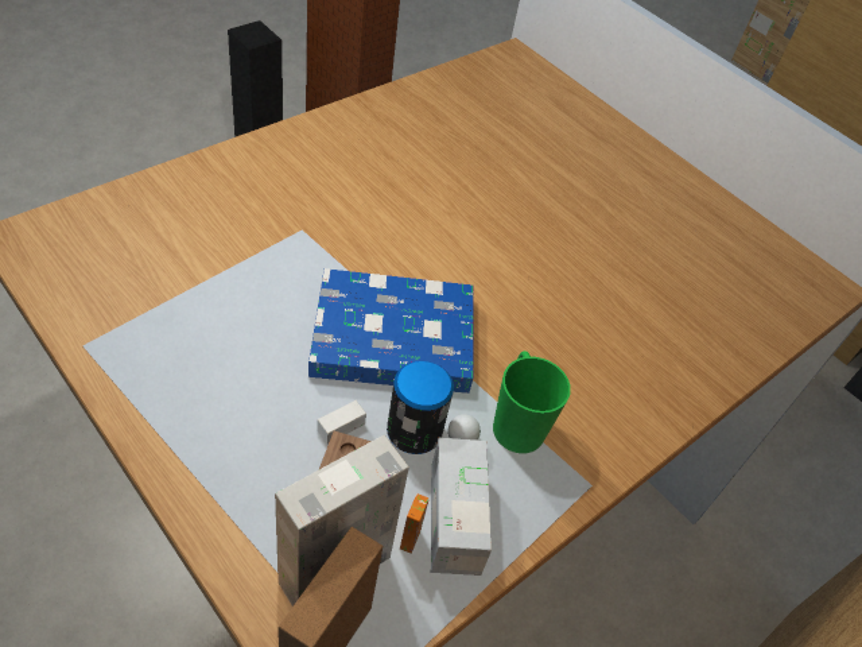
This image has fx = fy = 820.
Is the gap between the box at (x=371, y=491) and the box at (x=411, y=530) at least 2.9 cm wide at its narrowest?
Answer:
Nope
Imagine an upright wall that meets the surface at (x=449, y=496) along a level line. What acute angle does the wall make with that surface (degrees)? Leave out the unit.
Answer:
90
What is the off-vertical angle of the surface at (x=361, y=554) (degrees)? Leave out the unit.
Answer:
90
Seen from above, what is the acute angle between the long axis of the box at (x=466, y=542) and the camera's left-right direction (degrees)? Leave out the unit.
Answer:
90
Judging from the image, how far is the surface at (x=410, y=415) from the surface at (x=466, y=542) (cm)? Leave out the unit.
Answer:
16.8
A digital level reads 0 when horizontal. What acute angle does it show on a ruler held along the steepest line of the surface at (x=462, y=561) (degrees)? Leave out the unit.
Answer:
90
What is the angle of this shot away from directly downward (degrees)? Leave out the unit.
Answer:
41
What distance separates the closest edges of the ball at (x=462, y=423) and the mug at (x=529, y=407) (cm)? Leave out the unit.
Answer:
2.3
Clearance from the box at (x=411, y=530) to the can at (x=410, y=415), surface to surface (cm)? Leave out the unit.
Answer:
9.9
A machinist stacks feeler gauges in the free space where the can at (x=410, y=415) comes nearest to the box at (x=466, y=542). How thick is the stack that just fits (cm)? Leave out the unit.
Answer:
1.8
